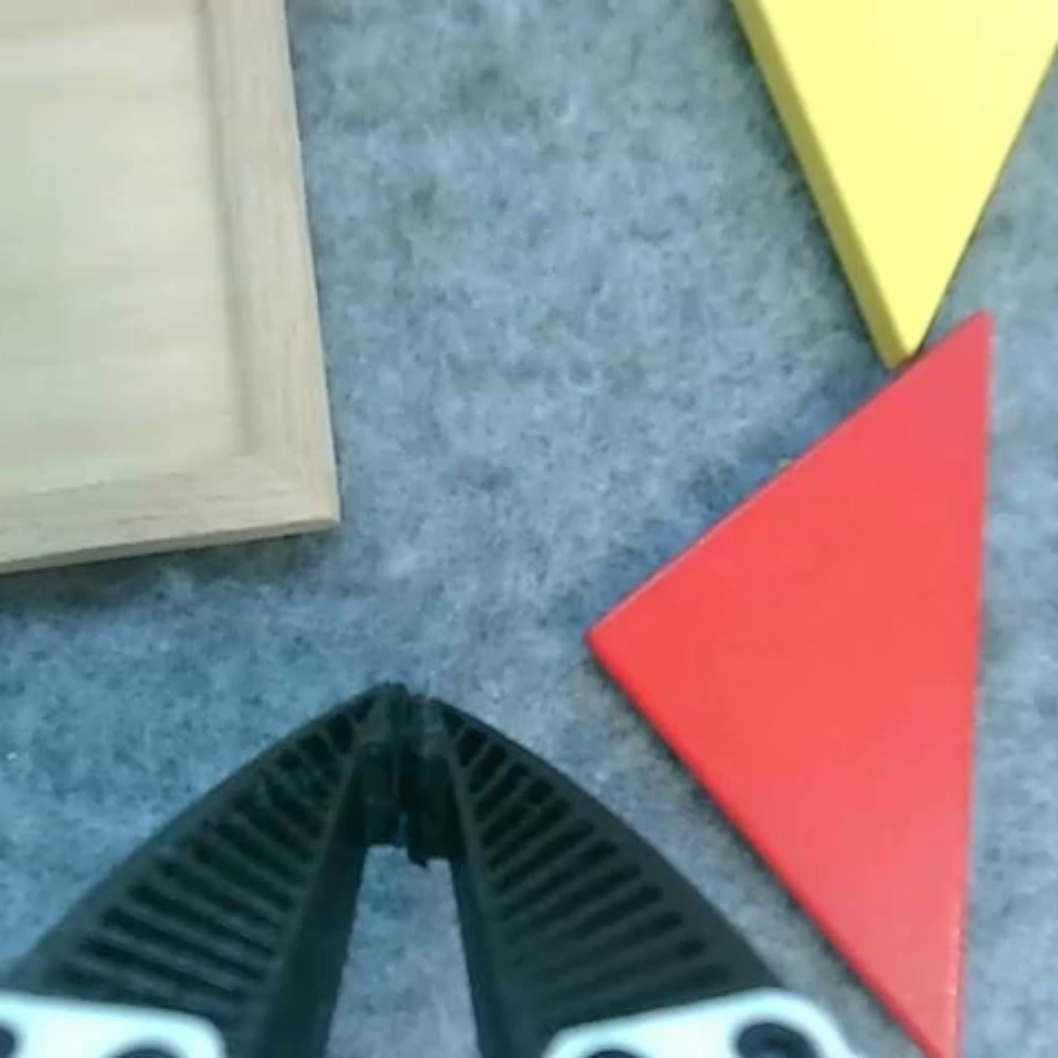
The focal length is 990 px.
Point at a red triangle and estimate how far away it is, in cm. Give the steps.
Position in the image: (796, 655)
Edge pixels: (609, 670), (973, 687)
Apparent size = √((973 − 609)² + (687 − 670)²) = 364 px
True size ≈ 4.3 cm
Distance from the camera = focal length × true size ÷ apparent size = 990 × 4.3 ÷ 364 = 11.7 cm
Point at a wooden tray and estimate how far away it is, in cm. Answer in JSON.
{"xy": [34, 320], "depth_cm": 13.9}
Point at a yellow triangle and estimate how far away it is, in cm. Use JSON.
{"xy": [904, 98], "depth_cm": 13.4}
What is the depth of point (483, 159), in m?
0.140
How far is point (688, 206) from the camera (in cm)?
13.8
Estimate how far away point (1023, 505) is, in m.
0.130
